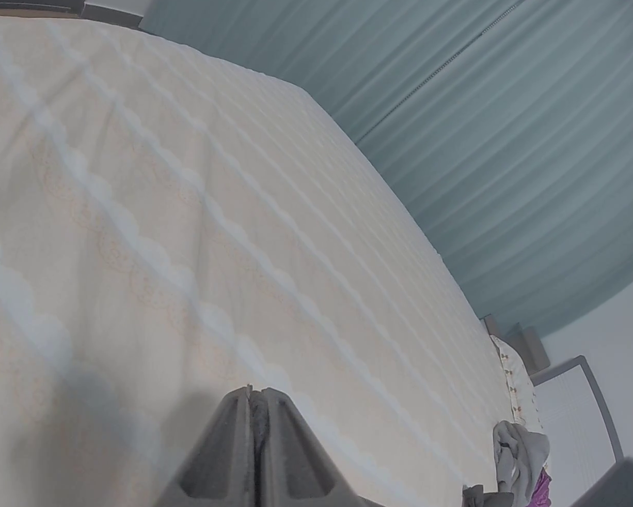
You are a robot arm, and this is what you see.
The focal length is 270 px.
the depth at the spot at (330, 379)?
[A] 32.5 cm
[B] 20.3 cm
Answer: [B]
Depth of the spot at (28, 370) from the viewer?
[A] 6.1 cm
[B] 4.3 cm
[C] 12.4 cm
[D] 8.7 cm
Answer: [A]
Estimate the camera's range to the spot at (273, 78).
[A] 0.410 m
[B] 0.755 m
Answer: [B]
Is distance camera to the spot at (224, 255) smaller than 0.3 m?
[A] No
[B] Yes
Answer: [B]
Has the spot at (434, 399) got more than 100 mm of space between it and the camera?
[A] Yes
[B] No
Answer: [A]
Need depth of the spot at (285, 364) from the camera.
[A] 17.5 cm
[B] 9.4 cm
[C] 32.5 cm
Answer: [A]
